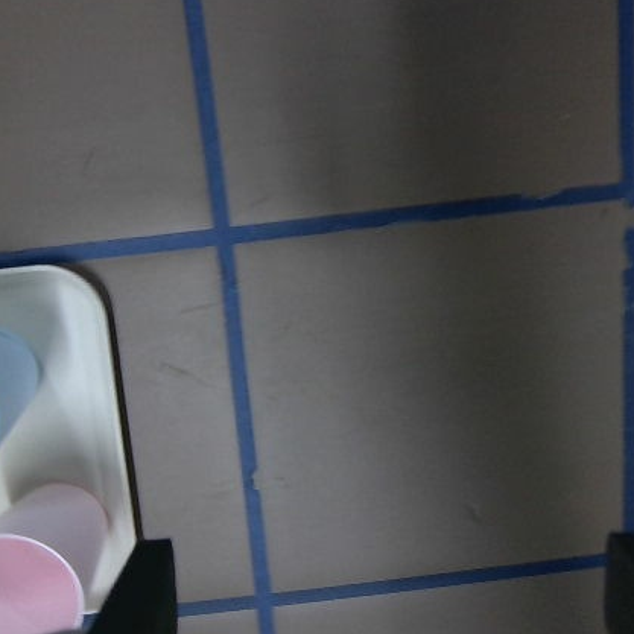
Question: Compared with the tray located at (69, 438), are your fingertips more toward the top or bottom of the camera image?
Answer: bottom

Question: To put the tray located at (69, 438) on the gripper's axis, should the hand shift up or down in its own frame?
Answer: down

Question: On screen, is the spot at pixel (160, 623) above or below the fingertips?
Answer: below

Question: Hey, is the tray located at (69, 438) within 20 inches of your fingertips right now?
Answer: yes

